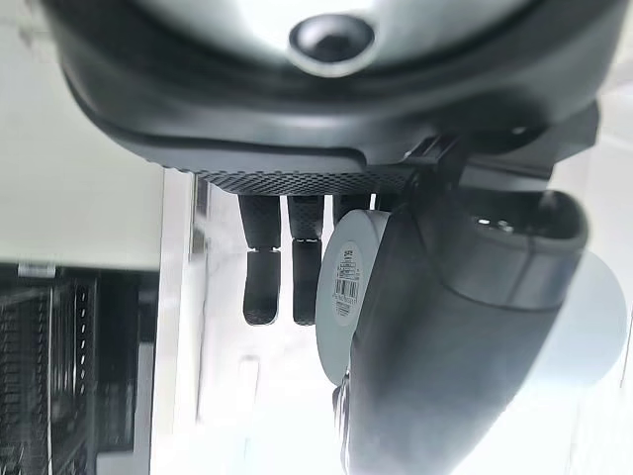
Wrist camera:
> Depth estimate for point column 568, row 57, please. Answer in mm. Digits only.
45
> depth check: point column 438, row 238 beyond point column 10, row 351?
No.
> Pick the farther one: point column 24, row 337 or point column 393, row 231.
point column 24, row 337
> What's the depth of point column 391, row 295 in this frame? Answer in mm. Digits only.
68
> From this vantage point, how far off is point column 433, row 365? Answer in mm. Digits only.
67
